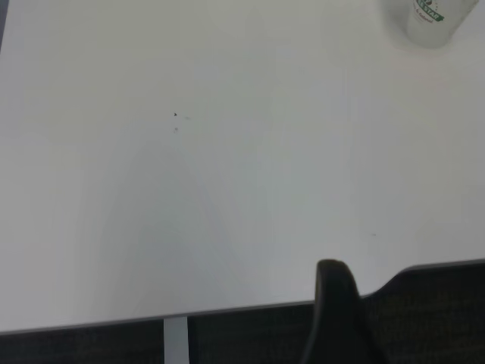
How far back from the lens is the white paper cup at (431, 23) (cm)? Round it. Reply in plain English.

The white paper cup at (431, 23) has a depth from the camera of 56 centimetres.

